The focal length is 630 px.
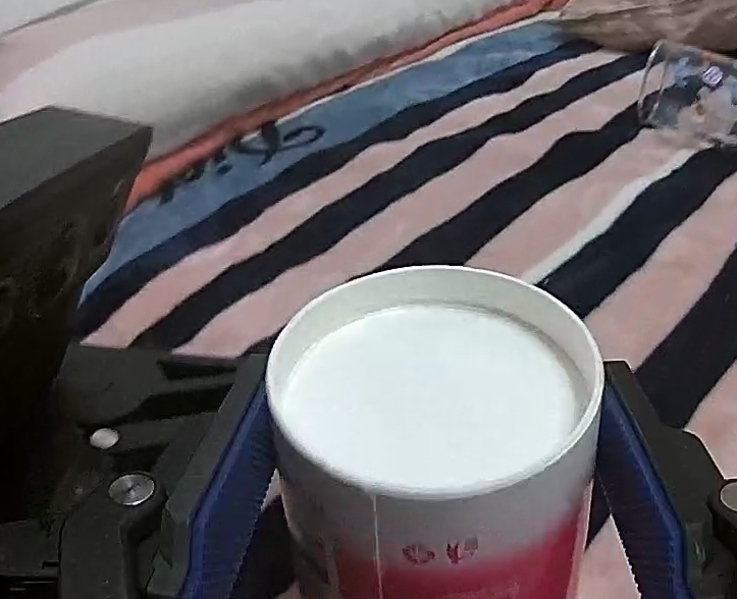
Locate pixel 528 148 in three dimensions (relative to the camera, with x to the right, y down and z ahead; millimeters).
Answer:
(103, -97, 389)

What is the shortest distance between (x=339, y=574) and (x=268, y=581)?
12.0 cm

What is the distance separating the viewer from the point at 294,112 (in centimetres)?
49.4

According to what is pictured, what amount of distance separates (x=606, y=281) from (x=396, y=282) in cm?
19.4

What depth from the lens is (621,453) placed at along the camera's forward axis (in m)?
0.097

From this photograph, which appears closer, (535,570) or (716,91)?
(535,570)

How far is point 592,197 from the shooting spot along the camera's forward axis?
336 mm

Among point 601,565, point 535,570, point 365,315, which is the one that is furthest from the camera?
point 601,565

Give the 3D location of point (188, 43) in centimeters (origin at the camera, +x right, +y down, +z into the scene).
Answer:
(-14.1, -19.0, 43.5)

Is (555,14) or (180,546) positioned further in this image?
(555,14)

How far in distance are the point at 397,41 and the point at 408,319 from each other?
1.523 feet

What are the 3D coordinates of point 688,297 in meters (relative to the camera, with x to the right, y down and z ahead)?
(0.148, 0.003, 0.266)

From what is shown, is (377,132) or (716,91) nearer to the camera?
(716,91)

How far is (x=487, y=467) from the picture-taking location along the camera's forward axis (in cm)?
9.3

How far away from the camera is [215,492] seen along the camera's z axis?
0.290 ft

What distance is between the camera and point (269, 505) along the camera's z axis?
0.227m

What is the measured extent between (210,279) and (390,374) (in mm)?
254

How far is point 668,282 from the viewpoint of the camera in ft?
0.907

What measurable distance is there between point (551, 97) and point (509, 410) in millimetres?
402

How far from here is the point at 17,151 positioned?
0.331 ft

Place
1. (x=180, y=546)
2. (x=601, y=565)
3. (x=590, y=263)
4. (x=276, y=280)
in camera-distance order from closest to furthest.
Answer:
(x=180, y=546) < (x=601, y=565) < (x=590, y=263) < (x=276, y=280)

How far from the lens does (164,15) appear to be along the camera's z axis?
0.552 m

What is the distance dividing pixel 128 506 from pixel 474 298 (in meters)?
0.075
